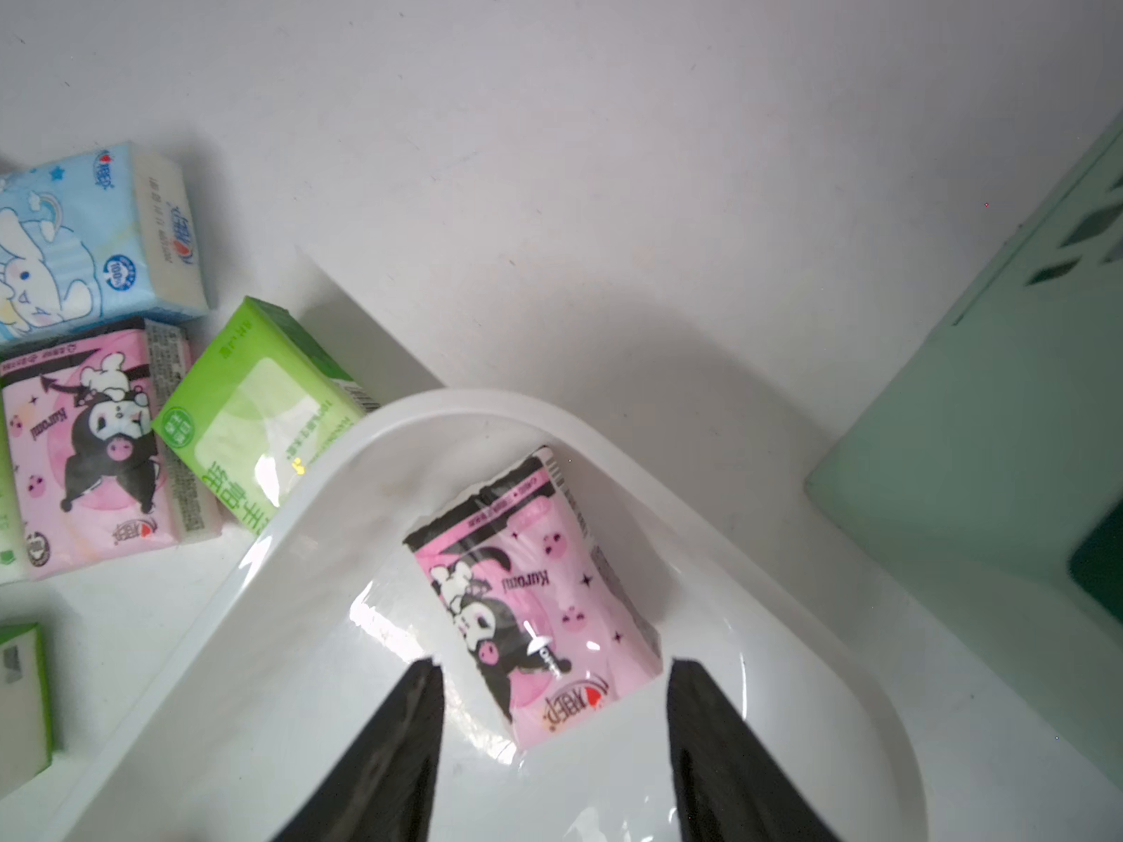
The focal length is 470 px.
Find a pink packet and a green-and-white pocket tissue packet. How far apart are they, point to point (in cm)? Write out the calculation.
Pink packet: at (563, 646), depth ≈ 13.5 cm
Green-and-white pocket tissue packet: at (263, 404), depth ≈ 14.8 cm
Offset across the image ≈ 11.4 cm
Depth offset = 14.8 − 13.5 = 1.3 cm
Distance = √(offset across the image² + depth offset²) = √(11.4² + 1.3²) = 11.5 cm
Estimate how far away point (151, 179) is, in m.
0.16
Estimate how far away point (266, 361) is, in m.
0.15
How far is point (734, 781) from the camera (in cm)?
6.5
